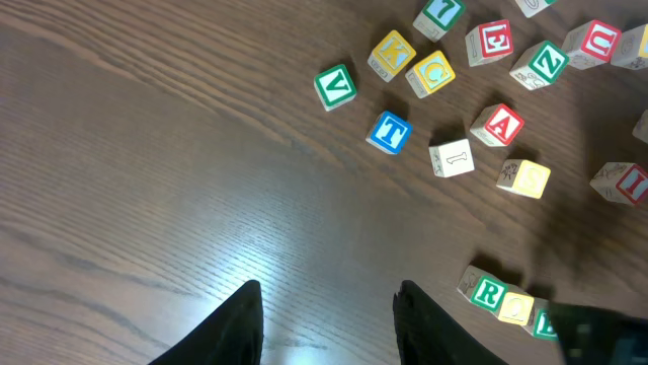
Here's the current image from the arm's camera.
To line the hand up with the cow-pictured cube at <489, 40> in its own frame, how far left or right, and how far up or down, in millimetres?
Right 147 mm, up 58 mm.

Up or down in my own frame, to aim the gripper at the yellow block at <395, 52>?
Up.

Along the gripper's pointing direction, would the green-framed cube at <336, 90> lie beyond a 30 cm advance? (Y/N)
N.

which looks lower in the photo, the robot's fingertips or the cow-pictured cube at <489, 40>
The robot's fingertips.

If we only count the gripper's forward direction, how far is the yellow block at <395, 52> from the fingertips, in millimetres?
Approx. 245 mm.

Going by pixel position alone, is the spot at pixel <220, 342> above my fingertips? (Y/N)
N.

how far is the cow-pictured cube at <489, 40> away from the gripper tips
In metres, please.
Approx. 0.297 m.

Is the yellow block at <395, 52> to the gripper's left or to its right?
Right.

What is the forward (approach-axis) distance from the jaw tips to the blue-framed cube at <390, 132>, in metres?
Approx. 0.219 m.

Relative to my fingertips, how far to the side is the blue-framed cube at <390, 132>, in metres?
Right 0.058 m.

